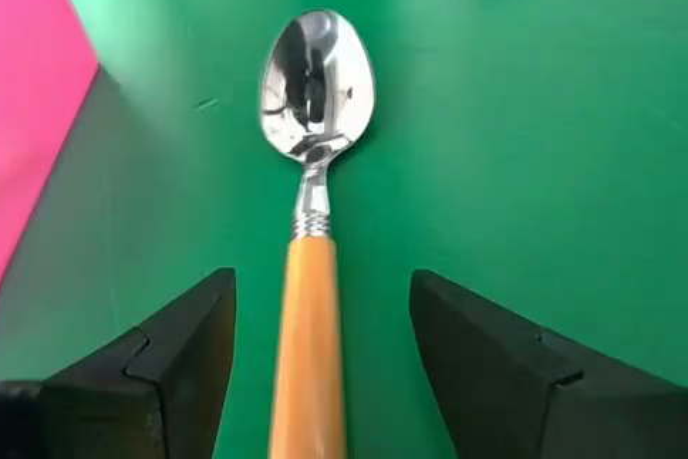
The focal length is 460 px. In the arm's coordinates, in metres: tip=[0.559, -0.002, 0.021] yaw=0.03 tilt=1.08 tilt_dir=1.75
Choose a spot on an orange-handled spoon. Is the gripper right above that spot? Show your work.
Orange-handled spoon: at (312, 232)
Going straight down, the gripper lands at: (329, 298)
Offset right in the picture: about -0.003 m
Offset up in the picture: about 0.020 m
Picture right, in the arm's axes = (cos(yaw), sin(yaw)) = (cos(0.03), sin(0.03)) = (1.000, 0.030)
Picture up, in the arm's axes = (-sin(yaw), cos(yaw)) = (-0.030, 1.000)
Move = offset right * picture right + offset up * picture up = -0.003 * (1.000, 0.030) + 0.020 * (-0.030, 1.000) = (-0.004, 0.020) m
New position = tip + move = (0.559, -0.002) + (-0.004, 0.020) = (0.555, 0.018) m
Length of the move = sqrt((-0.004)^2 + 0.020^2) = 0.02040 m
Lined up (within 0.02 m)? 0.02040 >= 0.02, so no
